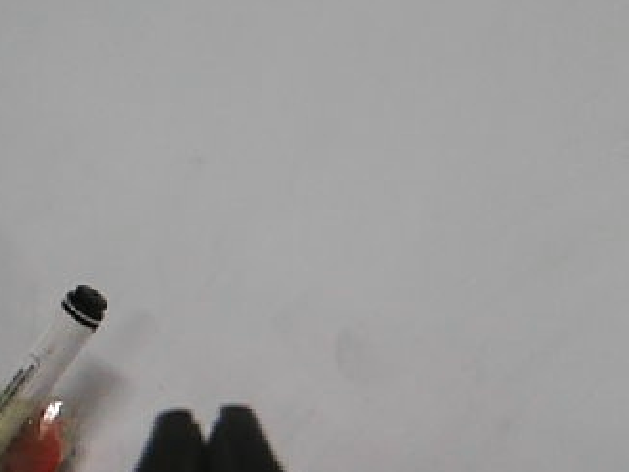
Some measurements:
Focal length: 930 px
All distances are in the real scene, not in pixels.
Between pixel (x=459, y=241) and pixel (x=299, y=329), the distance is 2.4 in.
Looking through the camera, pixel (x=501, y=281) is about 11.9 in away.
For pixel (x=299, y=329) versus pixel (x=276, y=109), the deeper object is pixel (x=276, y=109).
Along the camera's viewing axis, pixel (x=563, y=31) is 13.2 in out.
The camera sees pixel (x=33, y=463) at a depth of 12.9 in.
